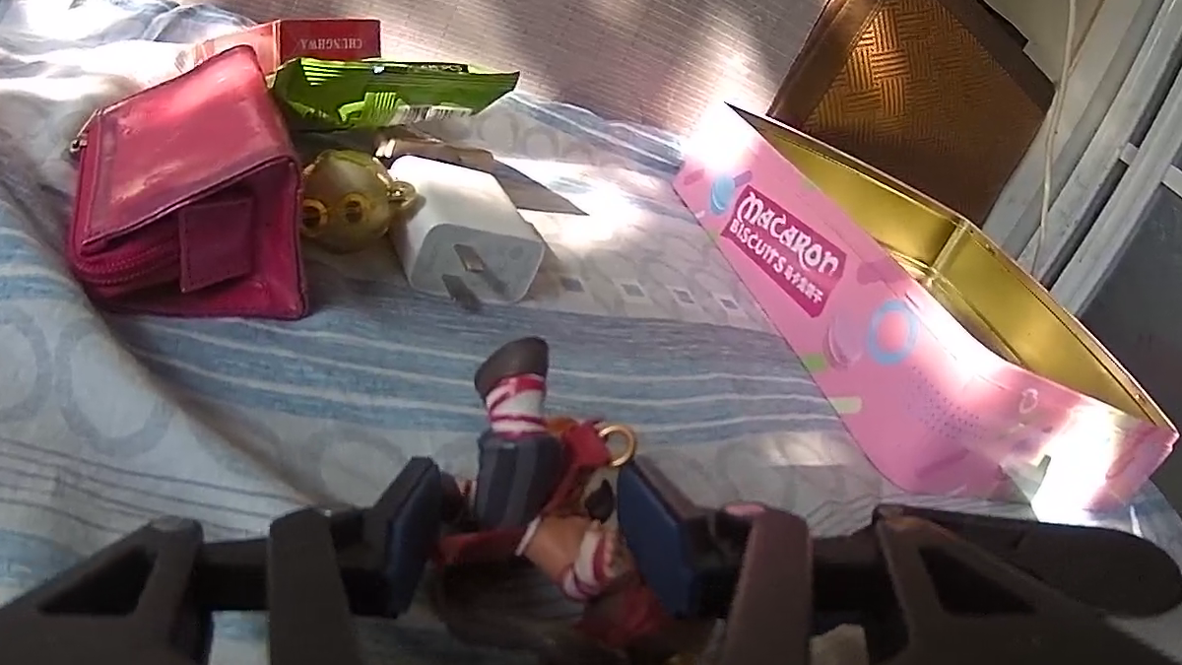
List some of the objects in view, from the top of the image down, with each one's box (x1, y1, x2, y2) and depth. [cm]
- red small box: [190, 18, 380, 76], 27.8 cm
- pink leather wallet: [67, 45, 307, 319], 17.4 cm
- green snack packet: [271, 57, 519, 130], 24.2 cm
- pink macaron biscuit box: [676, 107, 1177, 517], 26.6 cm
- gold round figurine: [301, 149, 416, 252], 23.5 cm
- white power adapter: [390, 155, 546, 302], 25.3 cm

